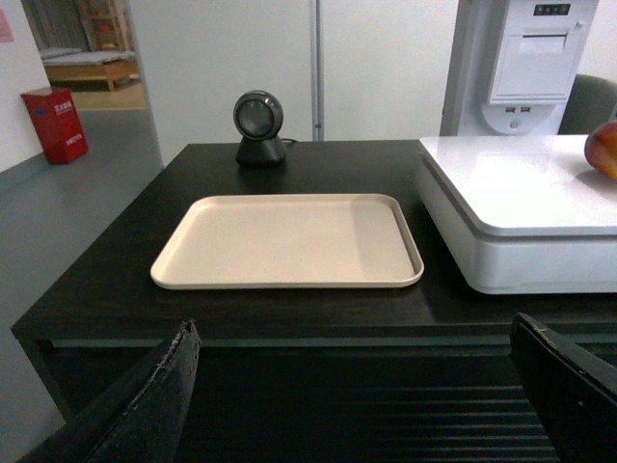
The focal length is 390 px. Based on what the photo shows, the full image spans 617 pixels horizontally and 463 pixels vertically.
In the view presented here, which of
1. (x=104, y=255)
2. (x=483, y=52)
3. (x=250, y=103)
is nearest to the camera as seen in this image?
(x=104, y=255)

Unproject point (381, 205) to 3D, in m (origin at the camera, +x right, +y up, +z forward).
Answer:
(0.093, 0.050, 0.571)

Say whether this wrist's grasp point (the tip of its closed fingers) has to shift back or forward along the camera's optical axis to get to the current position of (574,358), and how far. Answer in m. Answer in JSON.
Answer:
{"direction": "back", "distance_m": 0.021}

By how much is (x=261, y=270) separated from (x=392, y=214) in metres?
0.212

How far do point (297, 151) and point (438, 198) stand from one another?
40.6cm

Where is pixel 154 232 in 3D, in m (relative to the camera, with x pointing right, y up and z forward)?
(-0.223, 0.009, 0.530)

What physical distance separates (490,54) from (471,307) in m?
0.405

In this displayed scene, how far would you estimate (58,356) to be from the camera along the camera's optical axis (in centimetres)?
39.4

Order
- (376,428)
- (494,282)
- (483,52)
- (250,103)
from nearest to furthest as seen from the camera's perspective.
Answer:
1. (494,282)
2. (376,428)
3. (483,52)
4. (250,103)

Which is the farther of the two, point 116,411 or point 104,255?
point 104,255

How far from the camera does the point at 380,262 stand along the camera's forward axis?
0.448m

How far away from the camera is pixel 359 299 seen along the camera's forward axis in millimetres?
399

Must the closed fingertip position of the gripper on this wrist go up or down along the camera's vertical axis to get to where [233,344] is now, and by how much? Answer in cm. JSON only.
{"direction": "down", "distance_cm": 8.2}

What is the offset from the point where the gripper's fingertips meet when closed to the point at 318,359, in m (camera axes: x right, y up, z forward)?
(-0.008, -0.095, 0.281)

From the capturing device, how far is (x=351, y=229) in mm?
518

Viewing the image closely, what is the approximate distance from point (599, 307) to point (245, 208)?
448mm

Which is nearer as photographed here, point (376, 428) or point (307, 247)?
point (376, 428)

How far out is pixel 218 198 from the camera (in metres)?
0.592

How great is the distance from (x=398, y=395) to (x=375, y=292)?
11.0 centimetres

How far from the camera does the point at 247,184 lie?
2.174ft

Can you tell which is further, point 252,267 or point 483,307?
point 252,267

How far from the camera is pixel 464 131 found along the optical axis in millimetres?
656

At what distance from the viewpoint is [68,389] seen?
0.411 meters

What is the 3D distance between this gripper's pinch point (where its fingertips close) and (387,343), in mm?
296

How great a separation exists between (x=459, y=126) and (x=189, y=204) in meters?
0.461

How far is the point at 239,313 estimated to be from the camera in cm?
38.4

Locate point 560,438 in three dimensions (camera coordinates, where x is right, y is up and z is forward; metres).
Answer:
(0.052, -0.043, 0.083)
